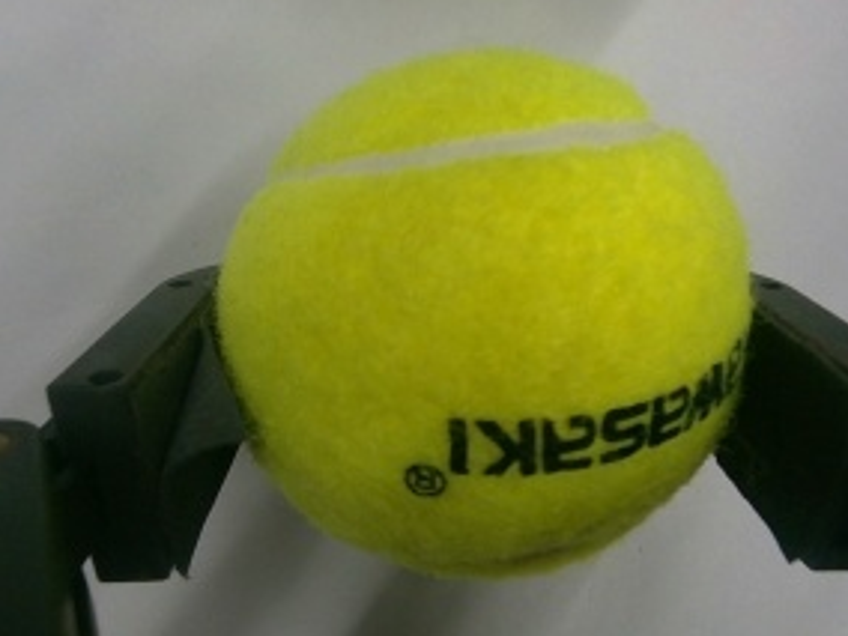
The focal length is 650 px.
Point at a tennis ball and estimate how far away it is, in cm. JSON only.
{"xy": [485, 297], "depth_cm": 5.2}
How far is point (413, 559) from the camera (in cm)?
6.8
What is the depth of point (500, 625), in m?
0.12
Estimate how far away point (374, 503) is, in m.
0.06
